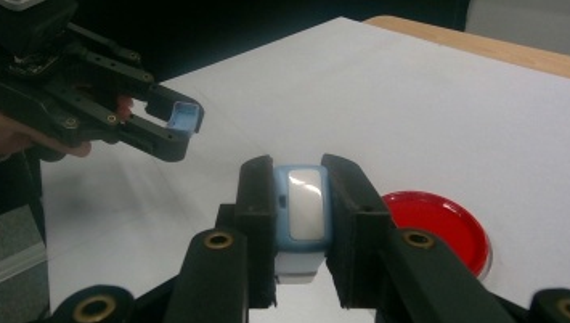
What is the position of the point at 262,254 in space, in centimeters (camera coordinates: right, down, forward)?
(-0.5, 2.1, 7.6)

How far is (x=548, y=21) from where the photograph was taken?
138.2 cm

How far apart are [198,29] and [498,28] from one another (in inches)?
54.40

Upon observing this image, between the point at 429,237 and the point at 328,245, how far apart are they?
24mm

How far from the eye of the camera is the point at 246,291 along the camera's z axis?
5.8 centimetres

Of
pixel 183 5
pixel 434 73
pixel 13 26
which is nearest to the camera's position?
pixel 13 26

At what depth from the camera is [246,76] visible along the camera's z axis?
0.463m

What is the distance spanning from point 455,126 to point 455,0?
1.252 metres

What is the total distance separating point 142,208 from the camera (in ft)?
0.949

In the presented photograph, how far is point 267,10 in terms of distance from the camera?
800mm

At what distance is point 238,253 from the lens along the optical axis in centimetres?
6.7

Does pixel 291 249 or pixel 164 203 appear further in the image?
pixel 164 203

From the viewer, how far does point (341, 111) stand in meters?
0.369

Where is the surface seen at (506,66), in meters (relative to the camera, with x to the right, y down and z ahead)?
(0.243, -0.104, 0.397)

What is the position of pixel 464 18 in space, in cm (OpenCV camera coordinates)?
(78.8, -62.9, 158.0)

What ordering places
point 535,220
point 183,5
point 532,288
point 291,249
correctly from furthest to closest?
point 183,5 → point 535,220 → point 532,288 → point 291,249

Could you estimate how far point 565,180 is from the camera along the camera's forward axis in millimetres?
259

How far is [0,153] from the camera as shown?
0.237 metres

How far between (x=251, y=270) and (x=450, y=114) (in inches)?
12.53

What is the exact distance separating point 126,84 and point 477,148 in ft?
0.914

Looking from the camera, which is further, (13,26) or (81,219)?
(81,219)

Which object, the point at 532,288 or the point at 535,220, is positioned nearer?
the point at 532,288

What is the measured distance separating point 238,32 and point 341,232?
776 mm
